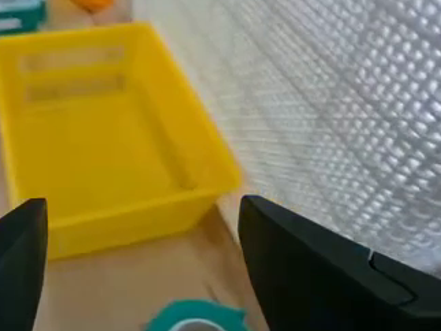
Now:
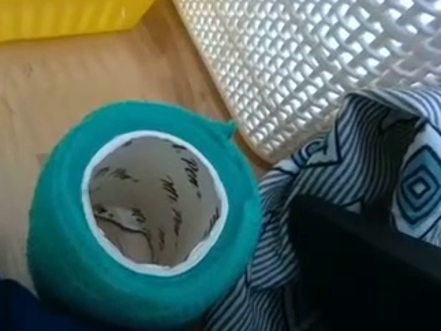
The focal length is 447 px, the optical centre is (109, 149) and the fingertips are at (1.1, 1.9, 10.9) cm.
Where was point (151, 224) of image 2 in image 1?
out of view
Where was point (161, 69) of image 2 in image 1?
[214, 256]
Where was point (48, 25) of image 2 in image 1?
[140, 235]
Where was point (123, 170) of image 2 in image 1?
out of view
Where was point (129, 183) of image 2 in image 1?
out of view
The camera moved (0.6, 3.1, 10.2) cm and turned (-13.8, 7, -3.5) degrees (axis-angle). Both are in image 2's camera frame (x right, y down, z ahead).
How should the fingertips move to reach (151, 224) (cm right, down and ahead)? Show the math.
Match in image 1: out of view, so can't triangulate
Depth by eye ≈ 12.6 cm
Right of the camera = (x - centre x) · depth / focal length = (151 - 109) · 12.6 / 447 = 1.2 cm
Down from the camera = (y - centre y) · depth / focal length = (224 - 149) · 12.6 / 447 = 2.1 cm
Offset = (right, down, depth) - fingertips = (1.2, 2.1, 12.6) - (1.1, 1.9, 10.9) = (0.1, 0.2, 1.7) cm
Would the fingertips close on that exact spot? maybe
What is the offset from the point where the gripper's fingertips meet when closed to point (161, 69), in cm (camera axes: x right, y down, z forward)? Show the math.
Match in image 1: (214, 256)
Lens distortion: small
With the camera's turn undone = (214, 256) rotated by (13.8, -7, 3.5) degrees = (152, 150)
Shift in y = 150 - 69 = 81 px
Pixels from centre = 150 - 149 = 1 px
Depth = (focal length · move down - pixels from centre · move ahead) / shift = (447 · 3.1 - 1 · 10.2) / 81 = (1385.7 - 10.2) / 81 = 1375.5 / 81 = 17.0 cm
Right of the camera = (x - centre x) · depth / focal length = (161 - 109) · 17.0 / 447 = 2.0 cm
Down from the camera = (y - centre y) · depth / focal length = (69 - 149) · 17.0 / 447 = -3.0 cm
Offset = (right, down, depth) - fingertips = (2.0, -3.0, 17.0) - (1.1, 1.9, 10.9) = (0.9, -4.9, 6.1) cm
Would the fingertips close on that exact spot? no
